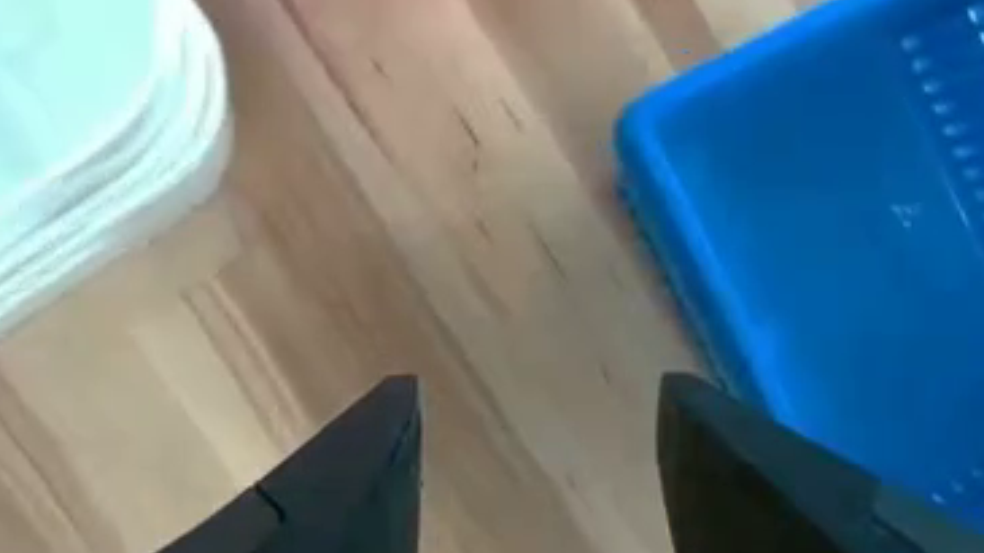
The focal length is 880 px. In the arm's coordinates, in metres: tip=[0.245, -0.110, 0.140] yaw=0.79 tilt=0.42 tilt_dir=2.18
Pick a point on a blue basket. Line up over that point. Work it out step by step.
Blue basket: at (901, 192)
Going straight down, the gripper lands at: (458, 353)
Offset right in the picture: about 0.136 m
Offset up in the picture: about 0.050 m
Picture right, in the arm's axes = (cos(yaw), sin(yaw)) = (cos(0.79), sin(0.79)) = (0.704, 0.710)
Picture up, in the arm's axes = (-sin(yaw), cos(yaw)) = (-0.710, 0.704)
Move = offset right * picture right + offset up * picture up = 0.136 * (0.704, 0.710) + 0.050 * (-0.710, 0.704) = (0.060, 0.132) m
Goal = tip + move = (0.245, -0.110) + (0.060, 0.132) = (0.305, 0.022) m
Distance to move = sqrt(0.060^2 + 0.132^2) = 0.145 m
Already lined up (within 0.02 m)? 0.145 >= 0.02, so no
